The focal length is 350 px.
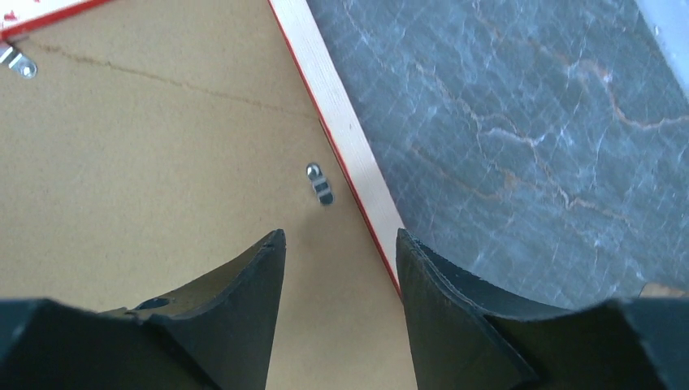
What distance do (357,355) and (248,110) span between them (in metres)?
0.142

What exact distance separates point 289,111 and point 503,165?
13.0cm

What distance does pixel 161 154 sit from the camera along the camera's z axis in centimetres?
16.8

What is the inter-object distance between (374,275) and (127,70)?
0.160 meters

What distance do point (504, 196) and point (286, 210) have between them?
5.16 inches

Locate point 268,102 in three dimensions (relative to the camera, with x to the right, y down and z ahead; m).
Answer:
(-0.037, -0.047, 0.175)

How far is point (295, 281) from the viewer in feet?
0.602

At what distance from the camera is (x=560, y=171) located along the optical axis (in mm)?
218

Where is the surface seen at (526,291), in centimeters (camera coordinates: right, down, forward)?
(11.7, 6.0, 22.1)

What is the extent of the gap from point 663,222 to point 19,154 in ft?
1.230

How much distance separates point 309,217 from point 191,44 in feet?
0.333

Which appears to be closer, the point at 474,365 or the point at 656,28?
the point at 474,365

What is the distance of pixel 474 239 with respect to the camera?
0.211 m

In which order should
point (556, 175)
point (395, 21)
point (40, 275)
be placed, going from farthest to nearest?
point (556, 175) → point (395, 21) → point (40, 275)

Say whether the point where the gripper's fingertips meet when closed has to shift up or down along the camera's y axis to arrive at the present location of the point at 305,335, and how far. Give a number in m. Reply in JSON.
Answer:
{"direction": "down", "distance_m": 0.057}

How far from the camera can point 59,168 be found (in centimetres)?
15.9

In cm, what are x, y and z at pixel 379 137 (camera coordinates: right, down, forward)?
(2.1, -3.3, 19.5)

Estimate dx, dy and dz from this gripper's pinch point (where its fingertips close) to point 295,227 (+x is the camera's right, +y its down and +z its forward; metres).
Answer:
(-0.023, -0.001, 0.032)

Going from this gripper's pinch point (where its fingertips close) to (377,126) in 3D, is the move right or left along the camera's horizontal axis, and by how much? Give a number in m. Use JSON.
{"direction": "right", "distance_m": 0.020}

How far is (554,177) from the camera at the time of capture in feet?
0.716

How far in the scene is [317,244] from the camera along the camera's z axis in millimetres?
184

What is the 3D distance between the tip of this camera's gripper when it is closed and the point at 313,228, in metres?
0.037

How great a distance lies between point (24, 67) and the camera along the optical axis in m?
0.154

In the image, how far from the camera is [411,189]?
20.1 cm

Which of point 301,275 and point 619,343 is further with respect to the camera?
point 301,275

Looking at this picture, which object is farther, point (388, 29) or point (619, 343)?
point (388, 29)

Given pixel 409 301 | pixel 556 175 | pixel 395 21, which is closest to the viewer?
pixel 409 301
